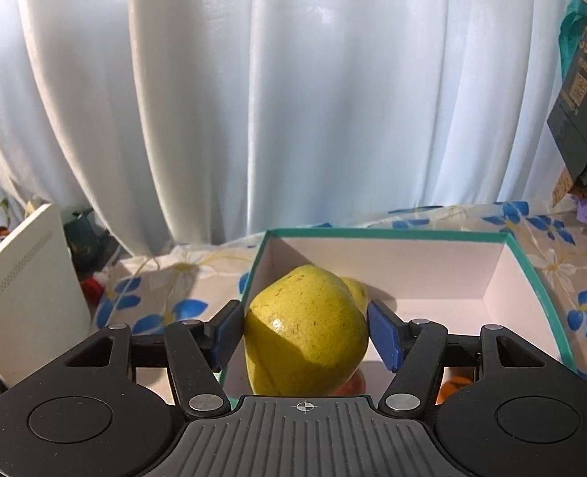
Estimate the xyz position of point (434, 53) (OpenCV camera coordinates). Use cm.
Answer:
(21.3, -28.0, 41.8)

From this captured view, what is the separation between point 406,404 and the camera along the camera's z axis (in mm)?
61

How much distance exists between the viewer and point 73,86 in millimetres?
337

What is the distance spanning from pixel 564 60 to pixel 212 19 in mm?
579

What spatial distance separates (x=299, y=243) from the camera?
0.374 m

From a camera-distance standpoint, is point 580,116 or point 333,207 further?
point 333,207

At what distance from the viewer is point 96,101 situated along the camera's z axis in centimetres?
37.3

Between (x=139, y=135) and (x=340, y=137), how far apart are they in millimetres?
300

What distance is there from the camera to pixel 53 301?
1.076 feet

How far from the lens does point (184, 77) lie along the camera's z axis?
1.263 ft

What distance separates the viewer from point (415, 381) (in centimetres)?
6.8

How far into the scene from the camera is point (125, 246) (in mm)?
489

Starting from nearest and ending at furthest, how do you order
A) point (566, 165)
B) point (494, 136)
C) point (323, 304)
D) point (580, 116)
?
point (323, 304)
point (580, 116)
point (566, 165)
point (494, 136)

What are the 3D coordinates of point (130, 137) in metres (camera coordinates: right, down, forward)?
(-0.239, -0.145, 0.431)

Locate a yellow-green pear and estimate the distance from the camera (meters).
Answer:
[305, 332], 0.121 meters

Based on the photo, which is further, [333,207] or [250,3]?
[333,207]

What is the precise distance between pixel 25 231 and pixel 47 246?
0.135 feet

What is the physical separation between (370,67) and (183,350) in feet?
1.516
